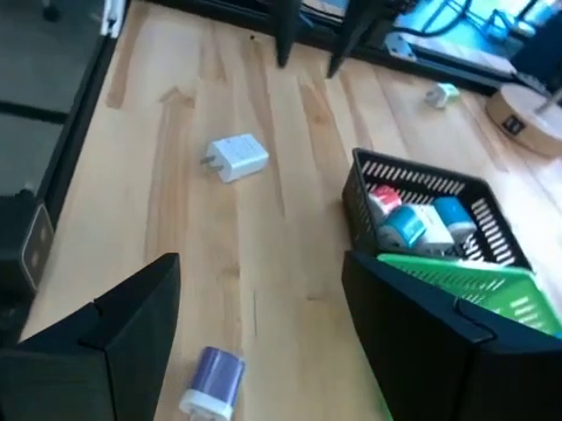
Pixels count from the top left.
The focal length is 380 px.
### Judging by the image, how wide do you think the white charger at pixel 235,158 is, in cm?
5.4 centimetres

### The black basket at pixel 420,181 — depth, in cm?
38.0 centimetres

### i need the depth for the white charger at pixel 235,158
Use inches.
13.7 inches

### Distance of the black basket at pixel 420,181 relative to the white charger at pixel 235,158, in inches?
7.4 inches

